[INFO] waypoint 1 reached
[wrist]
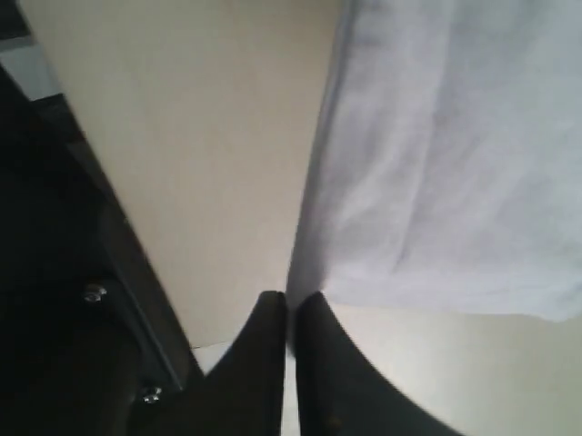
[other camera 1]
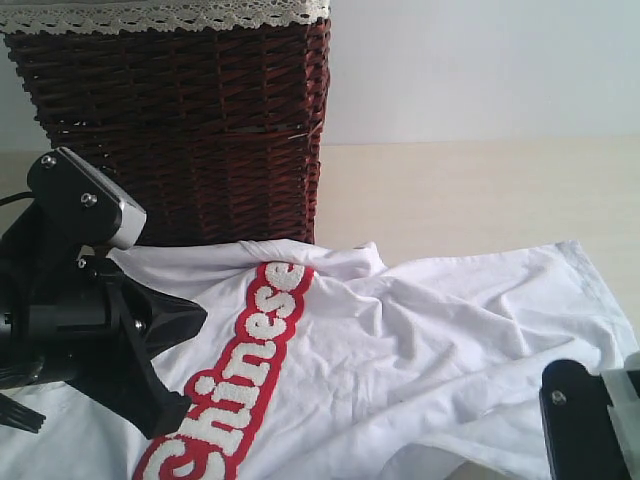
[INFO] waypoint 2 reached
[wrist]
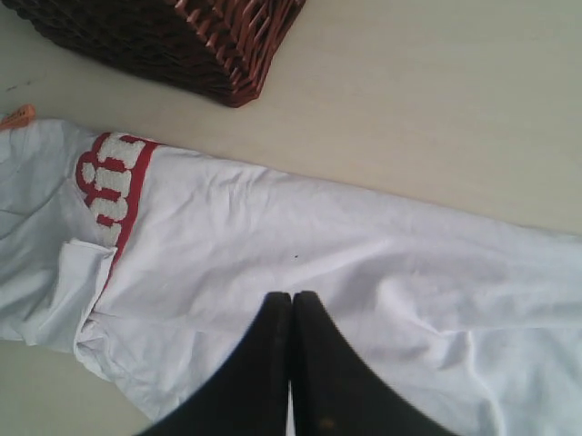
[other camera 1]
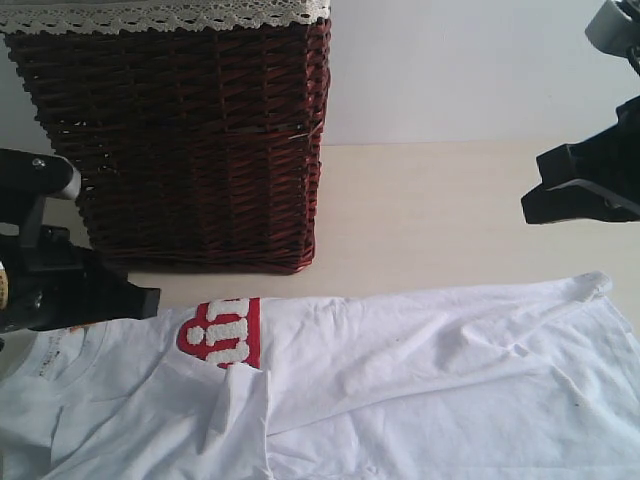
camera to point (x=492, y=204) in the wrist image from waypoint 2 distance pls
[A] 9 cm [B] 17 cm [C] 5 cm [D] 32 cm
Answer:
D
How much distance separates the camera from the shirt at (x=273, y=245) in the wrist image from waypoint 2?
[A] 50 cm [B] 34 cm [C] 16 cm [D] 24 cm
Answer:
B
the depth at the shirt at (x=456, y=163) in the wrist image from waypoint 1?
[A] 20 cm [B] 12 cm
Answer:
A
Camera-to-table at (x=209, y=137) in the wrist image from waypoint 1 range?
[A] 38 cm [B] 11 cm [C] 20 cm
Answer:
C
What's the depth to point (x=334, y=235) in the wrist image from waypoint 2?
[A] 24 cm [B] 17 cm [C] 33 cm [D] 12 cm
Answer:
C
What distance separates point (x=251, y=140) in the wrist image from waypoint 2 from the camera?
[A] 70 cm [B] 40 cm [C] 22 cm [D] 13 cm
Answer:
B
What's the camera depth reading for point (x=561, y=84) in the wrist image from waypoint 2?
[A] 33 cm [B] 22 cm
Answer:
A
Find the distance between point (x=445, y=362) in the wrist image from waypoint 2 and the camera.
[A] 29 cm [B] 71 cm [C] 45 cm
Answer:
A
